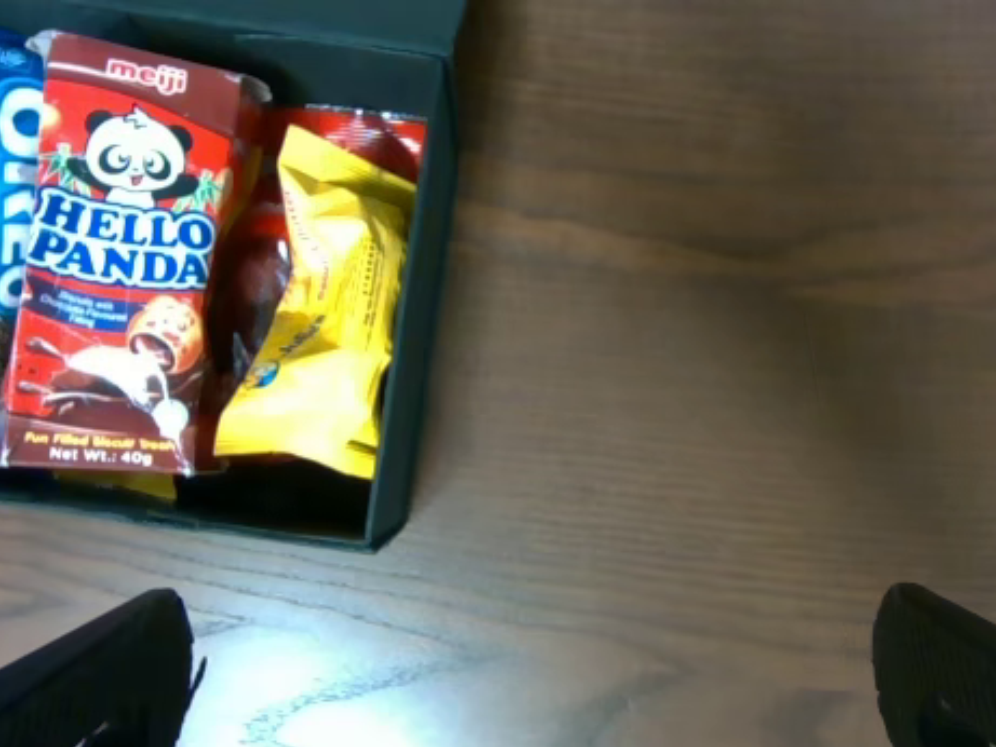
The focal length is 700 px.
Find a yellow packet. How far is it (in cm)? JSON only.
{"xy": [299, 411], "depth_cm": 23.1}
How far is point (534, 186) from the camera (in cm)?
32.9
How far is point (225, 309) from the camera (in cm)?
26.9
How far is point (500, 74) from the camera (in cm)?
33.4
